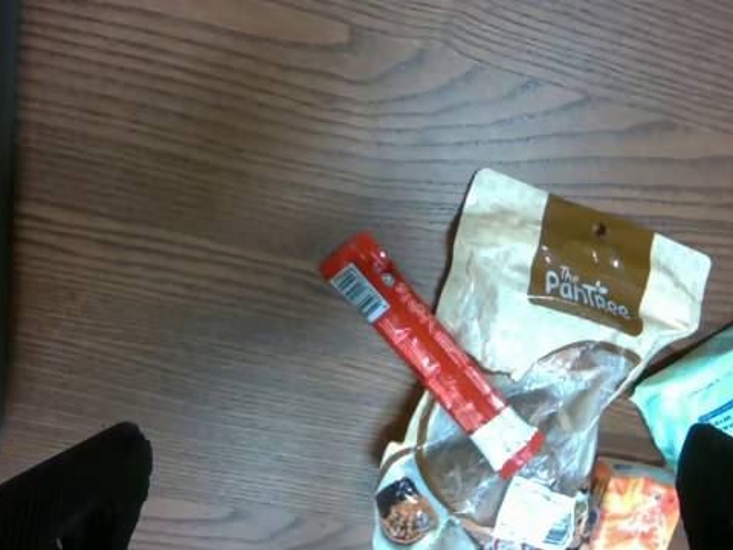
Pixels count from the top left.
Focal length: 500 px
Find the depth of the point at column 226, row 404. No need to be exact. 29 centimeters
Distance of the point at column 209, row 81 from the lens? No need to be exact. 25 centimeters
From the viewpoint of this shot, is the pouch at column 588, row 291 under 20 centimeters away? No
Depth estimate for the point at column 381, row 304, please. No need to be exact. 27 centimeters
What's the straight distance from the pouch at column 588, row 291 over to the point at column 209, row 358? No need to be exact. 21 centimeters
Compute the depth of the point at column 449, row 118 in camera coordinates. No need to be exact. 26 centimeters
